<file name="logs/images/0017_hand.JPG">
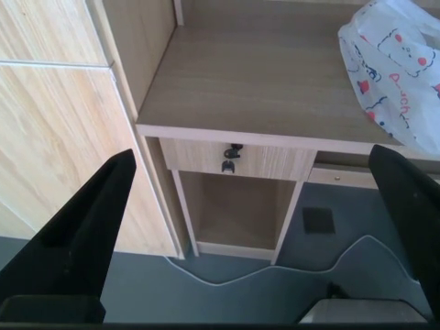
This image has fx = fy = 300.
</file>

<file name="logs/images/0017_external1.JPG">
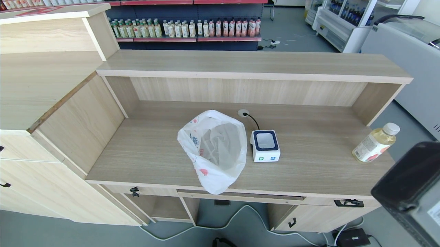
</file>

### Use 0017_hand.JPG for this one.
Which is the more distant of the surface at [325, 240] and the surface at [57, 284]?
Of the surface at [325, 240] and the surface at [57, 284], the more remote from the camera is the surface at [325, 240].

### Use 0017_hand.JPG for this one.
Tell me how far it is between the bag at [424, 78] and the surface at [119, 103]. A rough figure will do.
Measured point to point, the bag at [424, 78] and the surface at [119, 103] are 0.39 meters apart.

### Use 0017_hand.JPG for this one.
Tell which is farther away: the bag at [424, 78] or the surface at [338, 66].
As for the bag at [424, 78] and the surface at [338, 66], the farther away is the surface at [338, 66].

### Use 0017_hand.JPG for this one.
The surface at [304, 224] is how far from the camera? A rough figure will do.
By my estimate, the surface at [304, 224] is 1.02 meters from the camera.

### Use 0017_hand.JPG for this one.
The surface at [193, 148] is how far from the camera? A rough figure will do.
The depth of the surface at [193, 148] is 0.49 meters.

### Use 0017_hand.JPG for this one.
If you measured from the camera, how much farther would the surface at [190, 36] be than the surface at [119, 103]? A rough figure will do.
The surface at [190, 36] is farther from the camera than the surface at [119, 103] by 0.18 meters.

